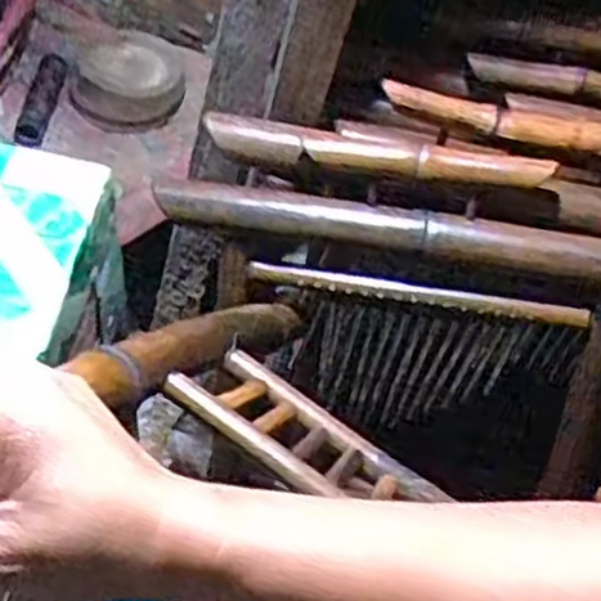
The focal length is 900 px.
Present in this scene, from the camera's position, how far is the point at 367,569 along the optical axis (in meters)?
0.31

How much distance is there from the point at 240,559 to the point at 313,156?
0.35 m

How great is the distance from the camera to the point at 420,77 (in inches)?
27.93

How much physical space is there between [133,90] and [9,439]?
2.155 ft

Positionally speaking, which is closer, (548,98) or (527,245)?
(527,245)

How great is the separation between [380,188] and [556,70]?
183mm

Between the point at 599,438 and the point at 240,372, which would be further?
the point at 599,438

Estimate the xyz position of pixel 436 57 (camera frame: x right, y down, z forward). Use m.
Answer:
(0.104, -0.186, 0.696)

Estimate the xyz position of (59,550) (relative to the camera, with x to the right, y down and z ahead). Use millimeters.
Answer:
(-74, 76, 269)

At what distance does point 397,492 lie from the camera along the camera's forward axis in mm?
477

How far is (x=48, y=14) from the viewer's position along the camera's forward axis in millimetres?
945

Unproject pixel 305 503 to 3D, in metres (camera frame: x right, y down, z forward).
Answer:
(0.002, 0.076, 0.333)

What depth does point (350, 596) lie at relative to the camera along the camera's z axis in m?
0.31

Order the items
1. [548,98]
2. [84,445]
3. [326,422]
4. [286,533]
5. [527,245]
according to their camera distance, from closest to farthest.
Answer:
[84,445]
[286,533]
[326,422]
[527,245]
[548,98]

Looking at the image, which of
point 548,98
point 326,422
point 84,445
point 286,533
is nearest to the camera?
point 84,445

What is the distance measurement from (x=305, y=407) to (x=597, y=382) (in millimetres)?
252

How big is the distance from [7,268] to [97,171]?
0.241 feet

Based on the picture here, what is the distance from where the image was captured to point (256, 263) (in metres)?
0.63

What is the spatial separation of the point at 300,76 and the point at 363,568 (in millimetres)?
415

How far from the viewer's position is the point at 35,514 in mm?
266

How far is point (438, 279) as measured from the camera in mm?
608

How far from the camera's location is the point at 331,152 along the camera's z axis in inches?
23.38

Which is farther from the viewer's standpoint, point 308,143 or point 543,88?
point 543,88
